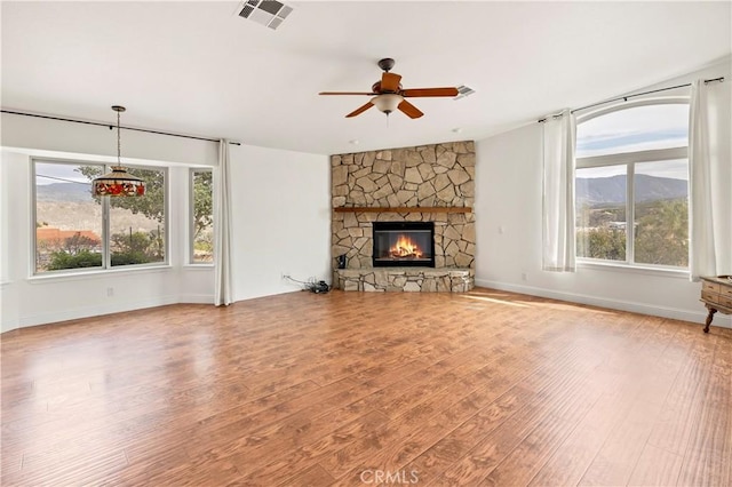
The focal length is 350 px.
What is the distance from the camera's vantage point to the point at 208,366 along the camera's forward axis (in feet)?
10.4

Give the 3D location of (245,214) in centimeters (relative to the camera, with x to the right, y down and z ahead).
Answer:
(-203, -49, 585)

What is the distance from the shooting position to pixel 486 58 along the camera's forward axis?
325 cm

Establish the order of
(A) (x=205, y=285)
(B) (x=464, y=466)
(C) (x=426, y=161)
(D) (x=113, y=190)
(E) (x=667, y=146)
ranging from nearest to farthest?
(B) (x=464, y=466) → (D) (x=113, y=190) → (E) (x=667, y=146) → (A) (x=205, y=285) → (C) (x=426, y=161)

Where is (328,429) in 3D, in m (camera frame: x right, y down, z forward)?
(-0.23, 1.17, 2.19)

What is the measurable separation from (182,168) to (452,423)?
17.9 ft

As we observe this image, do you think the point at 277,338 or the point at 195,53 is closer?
the point at 195,53

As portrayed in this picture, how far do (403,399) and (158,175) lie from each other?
5.23 m

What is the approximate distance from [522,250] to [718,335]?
272cm

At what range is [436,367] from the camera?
3084 mm

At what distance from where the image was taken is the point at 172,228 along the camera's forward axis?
223 inches

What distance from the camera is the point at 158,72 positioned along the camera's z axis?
121 inches

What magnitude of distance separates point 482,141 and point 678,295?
386 cm

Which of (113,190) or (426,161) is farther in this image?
(426,161)

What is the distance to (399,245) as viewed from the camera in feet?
23.0

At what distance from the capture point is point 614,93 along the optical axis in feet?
15.0

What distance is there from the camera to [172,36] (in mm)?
2549

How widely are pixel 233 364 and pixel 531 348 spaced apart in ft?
9.56

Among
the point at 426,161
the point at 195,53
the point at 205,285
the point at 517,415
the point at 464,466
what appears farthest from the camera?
the point at 426,161

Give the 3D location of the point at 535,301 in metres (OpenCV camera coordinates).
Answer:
(2.71, 0.92, 5.54)

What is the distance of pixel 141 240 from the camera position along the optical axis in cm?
551

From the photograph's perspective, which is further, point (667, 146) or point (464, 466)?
point (667, 146)

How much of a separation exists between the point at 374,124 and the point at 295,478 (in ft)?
14.3
